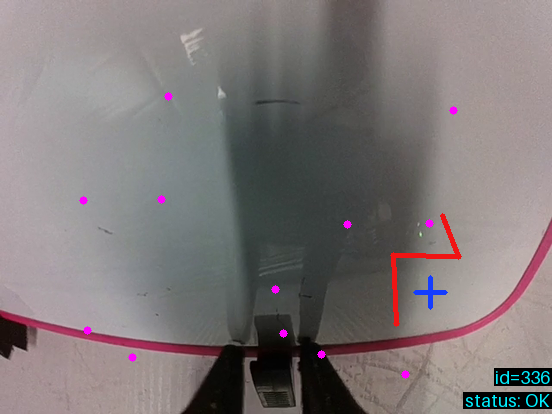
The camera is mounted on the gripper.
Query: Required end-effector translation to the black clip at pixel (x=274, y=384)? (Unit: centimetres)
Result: Left: 0.1cm / down: 0.8cm / back: 0.7cm.
